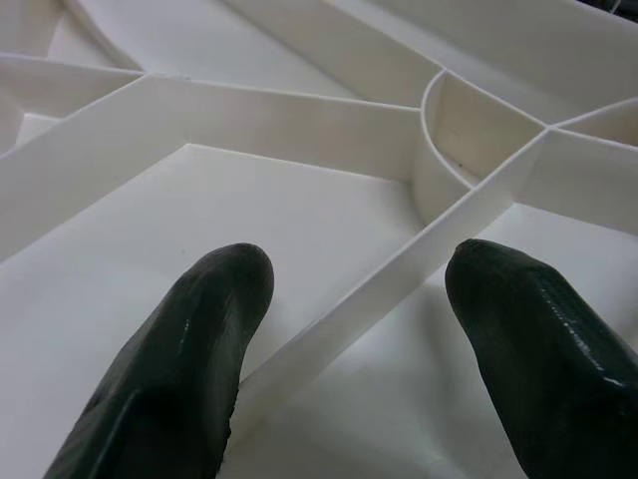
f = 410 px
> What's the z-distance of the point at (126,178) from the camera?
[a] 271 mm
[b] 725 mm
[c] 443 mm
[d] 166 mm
[d] 166 mm
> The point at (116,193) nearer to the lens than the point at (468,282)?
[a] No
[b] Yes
[a] No
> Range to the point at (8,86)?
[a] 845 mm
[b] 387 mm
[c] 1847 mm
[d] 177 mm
[d] 177 mm
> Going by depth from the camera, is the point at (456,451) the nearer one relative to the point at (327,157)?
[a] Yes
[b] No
[a] Yes
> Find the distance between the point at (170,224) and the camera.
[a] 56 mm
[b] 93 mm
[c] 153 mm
[c] 153 mm
